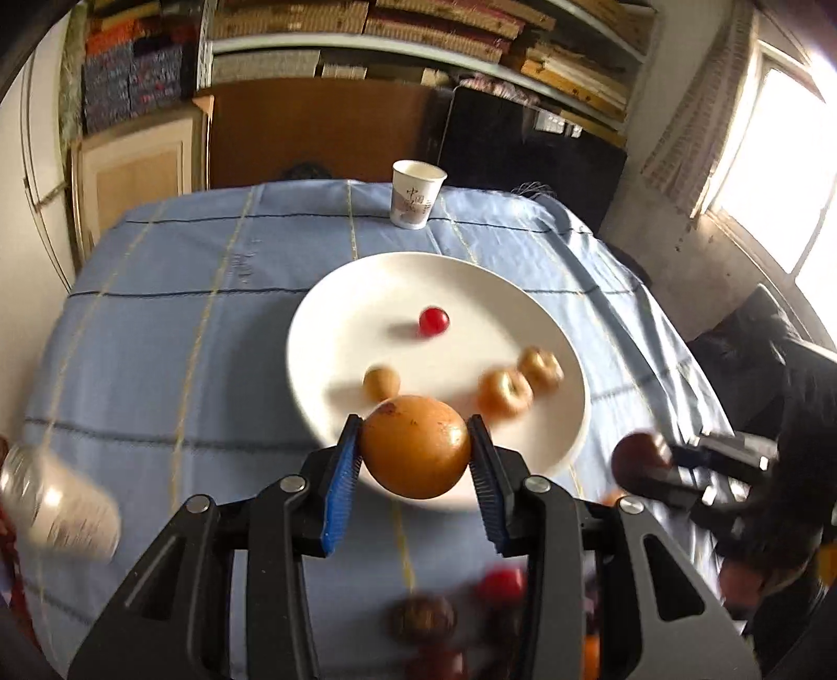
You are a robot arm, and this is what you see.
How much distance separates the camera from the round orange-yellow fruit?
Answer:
0.098 meters.
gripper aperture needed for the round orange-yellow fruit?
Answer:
0.038 meters.
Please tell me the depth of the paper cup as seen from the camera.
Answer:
0.393 meters.
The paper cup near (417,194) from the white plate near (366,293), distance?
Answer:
0.180 meters.
